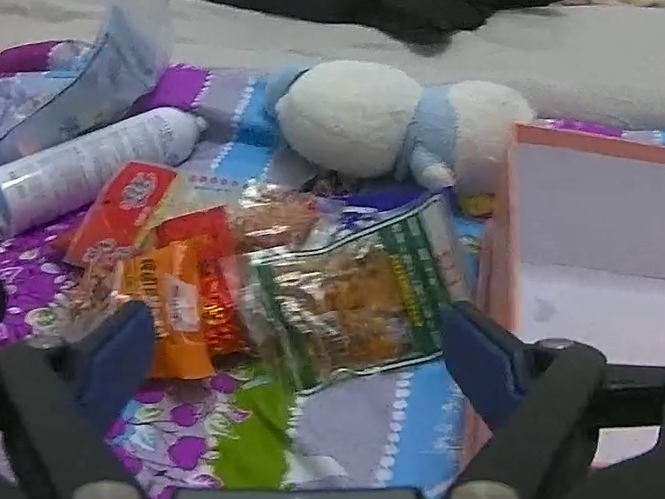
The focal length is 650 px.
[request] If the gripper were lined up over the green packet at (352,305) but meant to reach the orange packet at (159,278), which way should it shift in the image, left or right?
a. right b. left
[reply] b
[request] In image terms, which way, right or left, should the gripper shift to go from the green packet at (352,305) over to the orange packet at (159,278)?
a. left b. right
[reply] a
